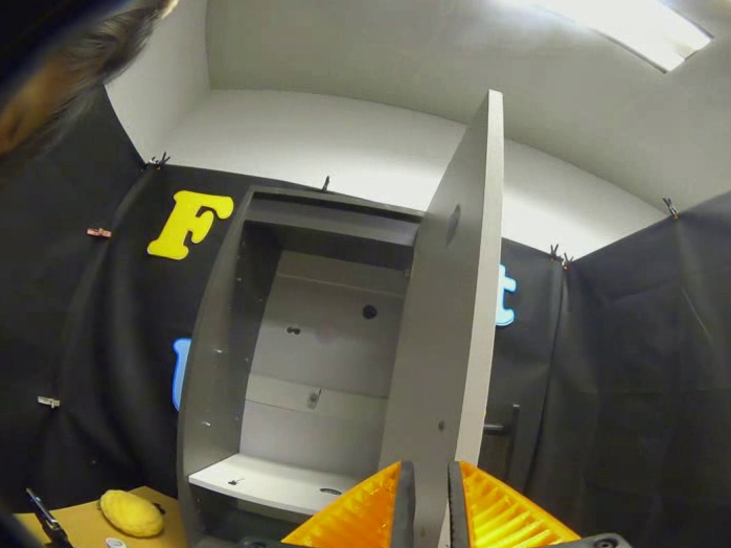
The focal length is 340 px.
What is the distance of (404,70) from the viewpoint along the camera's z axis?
1.69 m

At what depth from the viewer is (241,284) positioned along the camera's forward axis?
1.708 feet

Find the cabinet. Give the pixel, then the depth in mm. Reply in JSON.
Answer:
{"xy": [303, 345], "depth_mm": 594}

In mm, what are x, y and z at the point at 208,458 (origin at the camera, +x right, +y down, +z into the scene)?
(-251, 292, 390)

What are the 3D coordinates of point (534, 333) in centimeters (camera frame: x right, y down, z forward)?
(56.6, 21.9, 100.7)

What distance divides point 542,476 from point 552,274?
0.83m

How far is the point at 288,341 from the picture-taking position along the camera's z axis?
0.60 metres

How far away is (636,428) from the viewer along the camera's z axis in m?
0.53

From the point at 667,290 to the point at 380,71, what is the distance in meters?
1.99

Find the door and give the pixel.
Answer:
(446,324)

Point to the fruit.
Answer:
[132,512]

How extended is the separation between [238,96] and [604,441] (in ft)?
8.54

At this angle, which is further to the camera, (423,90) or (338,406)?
(423,90)

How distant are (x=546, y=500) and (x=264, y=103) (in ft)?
8.43

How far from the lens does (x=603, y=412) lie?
659 mm

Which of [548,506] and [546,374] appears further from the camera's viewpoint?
[546,374]

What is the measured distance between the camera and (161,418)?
785mm

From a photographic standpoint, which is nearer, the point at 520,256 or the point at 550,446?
the point at 550,446

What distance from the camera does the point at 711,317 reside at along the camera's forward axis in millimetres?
446

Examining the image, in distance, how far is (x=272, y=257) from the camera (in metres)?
0.63
